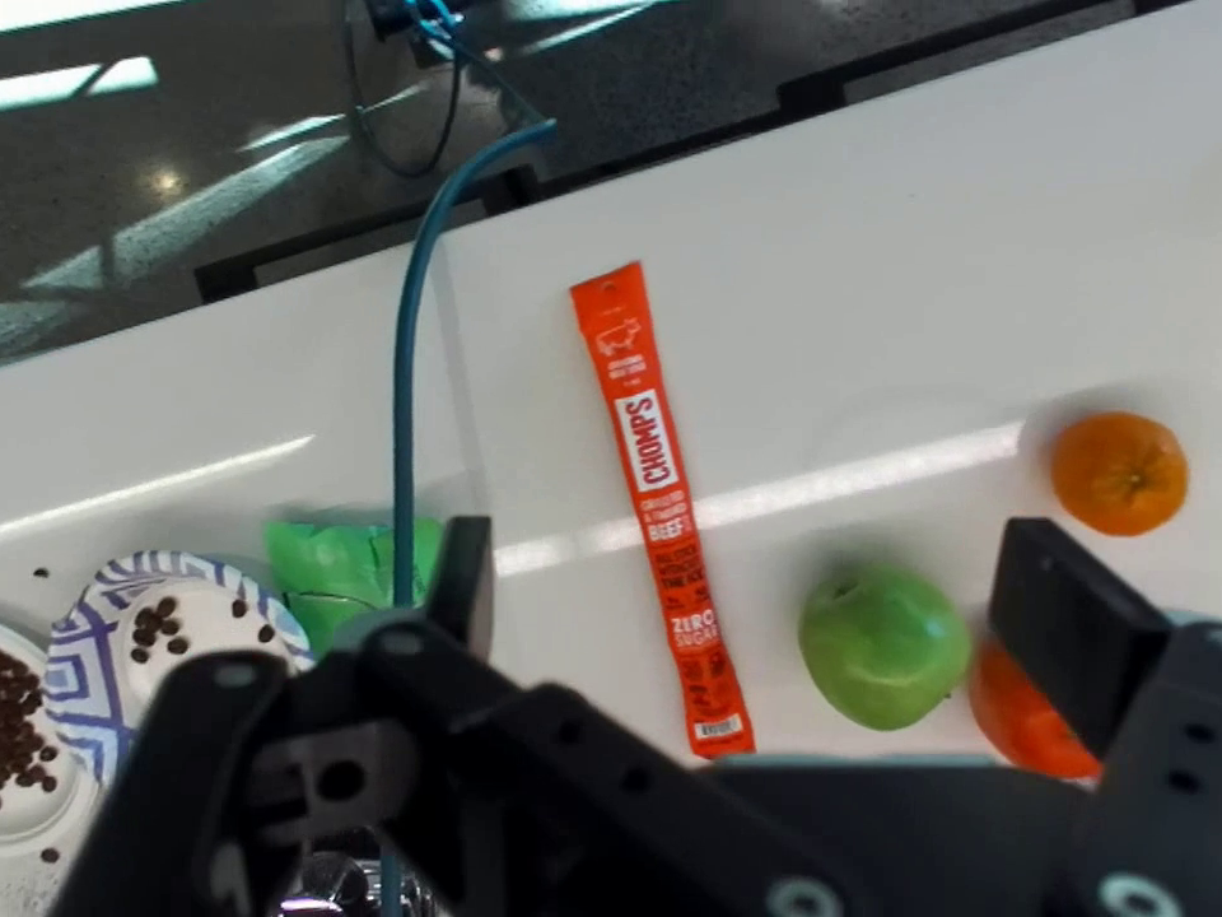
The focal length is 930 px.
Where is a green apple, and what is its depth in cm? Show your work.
Pixel: (882, 625)
Edges: (826, 697), (935, 588)
Span in pixels = √((935 − 826)² + (697 − 588)²) = 154 px
Physical span ≈ 6.7 cm
Depth = focal length × physical span / span in pixels = 930 × 6.7 / 154 = 40.5 cm
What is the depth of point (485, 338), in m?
0.44
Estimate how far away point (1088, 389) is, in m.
0.41
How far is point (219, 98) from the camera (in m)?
1.26
